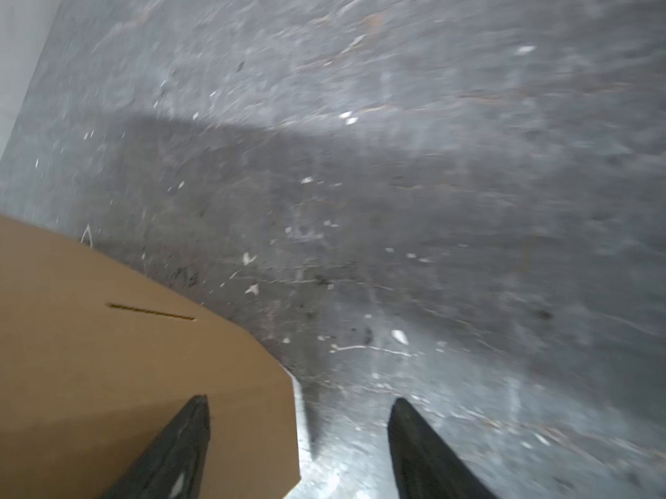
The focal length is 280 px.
Prompt: The surface at (338, 413) — depth? Use inches.
Response: 7.0 inches

Prompt: From the camera's point of view, which is nearer: the surface at (192, 144) or the surface at (408, 233)?
Response: The surface at (408, 233)

Prompt: Distance of the surface at (210, 421) from the lens? Use inches.
Response: 3.9 inches

Prompt: what is distance of the surface at (216, 421) to the camera
Use inches.
Response: 4.0 inches

Prompt: From the camera, how far is the surface at (234, 154)? Use inches.
Response: 9.6 inches

Prompt: How far from the camera would you say the surface at (555, 150) is? Use inches.
Response: 6.6 inches

Prompt: Using depth, how far is the surface at (216, 421) from the surface at (408, 233)? Use inches.
Response: 5.6 inches

